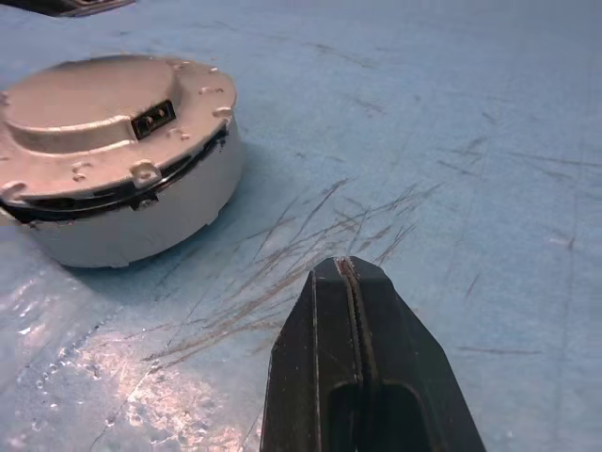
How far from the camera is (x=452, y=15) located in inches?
10.74

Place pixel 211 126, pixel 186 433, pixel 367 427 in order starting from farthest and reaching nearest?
1. pixel 211 126
2. pixel 186 433
3. pixel 367 427

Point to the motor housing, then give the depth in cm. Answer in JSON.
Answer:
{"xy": [142, 226], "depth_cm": 12.3}

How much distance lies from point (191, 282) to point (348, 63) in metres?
0.176

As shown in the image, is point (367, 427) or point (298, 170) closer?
point (367, 427)

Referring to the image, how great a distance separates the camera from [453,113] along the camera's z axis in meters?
0.198

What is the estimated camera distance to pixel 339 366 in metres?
0.062

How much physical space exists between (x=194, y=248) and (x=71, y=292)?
1.89 inches

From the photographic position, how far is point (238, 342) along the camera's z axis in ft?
0.410

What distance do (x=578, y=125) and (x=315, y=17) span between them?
197mm

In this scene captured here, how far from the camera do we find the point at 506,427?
10.4 cm

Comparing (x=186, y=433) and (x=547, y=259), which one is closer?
(x=186, y=433)

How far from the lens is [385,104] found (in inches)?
8.16

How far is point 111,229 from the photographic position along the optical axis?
0.120 meters

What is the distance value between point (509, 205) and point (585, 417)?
0.081 metres

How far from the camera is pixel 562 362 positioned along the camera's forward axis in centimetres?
11.4

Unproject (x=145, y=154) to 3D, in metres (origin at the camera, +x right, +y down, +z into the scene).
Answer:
(-0.048, -0.023, 0.118)

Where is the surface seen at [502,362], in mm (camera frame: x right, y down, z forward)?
(65, 42, 115)
